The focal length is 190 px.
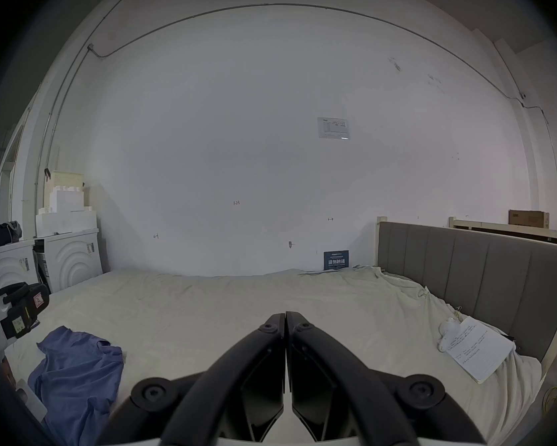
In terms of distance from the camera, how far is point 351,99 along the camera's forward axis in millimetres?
1176

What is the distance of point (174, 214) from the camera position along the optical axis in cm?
121.5

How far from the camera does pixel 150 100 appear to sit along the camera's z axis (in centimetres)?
116.2

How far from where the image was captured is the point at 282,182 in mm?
1210

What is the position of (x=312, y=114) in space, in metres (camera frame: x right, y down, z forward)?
(0.233, -0.769, 1.186)

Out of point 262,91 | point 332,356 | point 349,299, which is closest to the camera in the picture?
point 332,356

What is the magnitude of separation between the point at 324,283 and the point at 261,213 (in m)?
0.59

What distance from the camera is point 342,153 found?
3.943ft

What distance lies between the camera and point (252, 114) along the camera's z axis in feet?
3.88

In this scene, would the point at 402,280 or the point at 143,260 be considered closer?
the point at 402,280

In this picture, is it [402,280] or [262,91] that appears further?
[262,91]

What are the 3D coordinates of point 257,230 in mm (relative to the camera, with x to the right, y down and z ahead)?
(-135, 51, 1222)

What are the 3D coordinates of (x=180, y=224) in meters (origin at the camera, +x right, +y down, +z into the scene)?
(-0.684, 0.003, 1.218)

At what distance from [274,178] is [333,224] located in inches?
19.43

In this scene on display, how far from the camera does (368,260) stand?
1.23 meters

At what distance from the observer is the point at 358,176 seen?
1.21 m

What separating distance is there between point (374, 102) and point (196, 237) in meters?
1.68

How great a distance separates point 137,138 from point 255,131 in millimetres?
1010

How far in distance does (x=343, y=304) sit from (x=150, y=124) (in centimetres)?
178.8

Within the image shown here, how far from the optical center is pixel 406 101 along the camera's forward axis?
116.8cm

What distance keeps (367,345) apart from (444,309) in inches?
13.08

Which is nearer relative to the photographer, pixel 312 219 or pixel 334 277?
pixel 334 277

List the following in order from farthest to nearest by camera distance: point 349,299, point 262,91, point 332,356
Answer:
point 262,91 → point 349,299 → point 332,356
